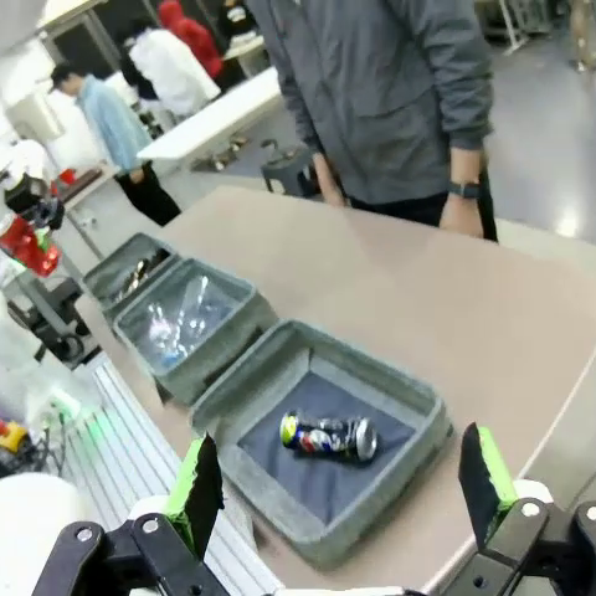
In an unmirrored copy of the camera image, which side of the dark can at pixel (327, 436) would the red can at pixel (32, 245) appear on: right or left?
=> left
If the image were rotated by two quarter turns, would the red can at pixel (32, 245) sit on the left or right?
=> right
